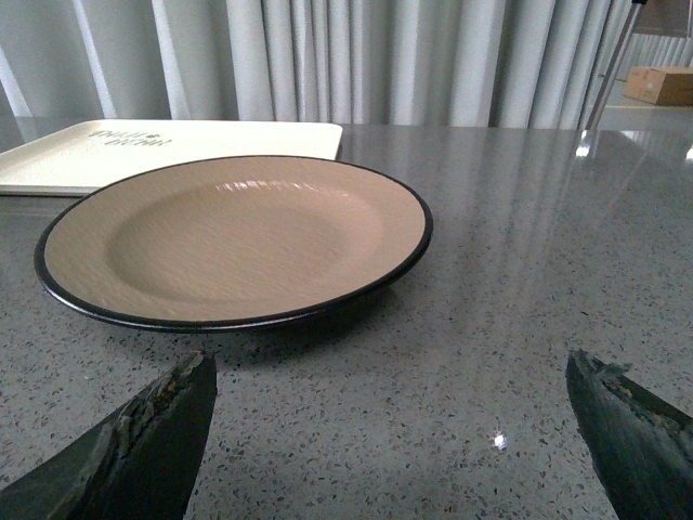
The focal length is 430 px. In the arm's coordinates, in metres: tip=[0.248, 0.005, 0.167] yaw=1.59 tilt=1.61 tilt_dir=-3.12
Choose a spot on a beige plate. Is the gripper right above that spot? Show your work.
Beige plate: pixel (234, 234)
Spot straight below the gripper: below the image
Gap right in the image ≈ -0.088 m
Gap up in the image ≈ 0.197 m
Image right, in the arm's axes = (cos(yaw), sin(yaw)) = (cos(1.59), sin(1.59)) = (-0.019, 1.000)
Image up, in the arm's axes = (-sin(yaw), cos(yaw)) = (-1.000, -0.019)
Move = gap right × image right + gap up × image up = -0.088 × (-0.019, 1.000) + 0.197 × (-1.000, -0.019) = (-0.195, -0.092) m
Goal = tip + move = (0.248, 0.005) + (-0.195, -0.092) = (0.053, -0.087) m
Length of the move = √((-0.195)² + (-0.092)²) = 0.216 m
Lined up (within 0.02 m)? 0.216 ≥ 0.02, so no
